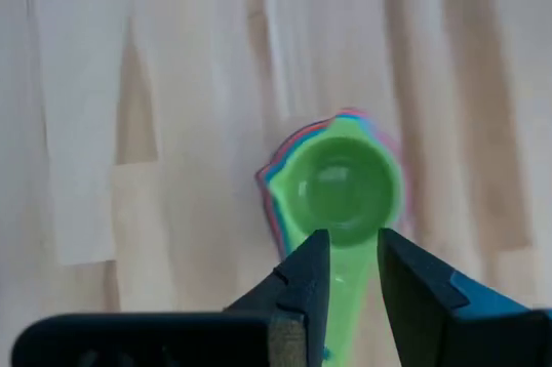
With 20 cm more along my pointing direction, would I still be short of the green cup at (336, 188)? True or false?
False
